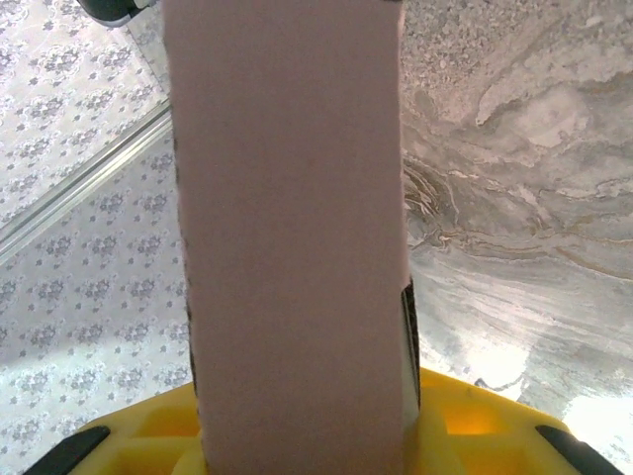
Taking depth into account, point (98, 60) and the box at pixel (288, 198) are 26.5 inches apart.
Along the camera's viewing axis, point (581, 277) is 5.9 inches out.
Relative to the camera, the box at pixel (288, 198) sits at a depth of 2.0 inches.
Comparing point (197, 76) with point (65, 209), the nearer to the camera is point (197, 76).
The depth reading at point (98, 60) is 22.7 inches.
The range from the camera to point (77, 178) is 29.7 inches.
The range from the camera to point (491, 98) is 4.8 inches.
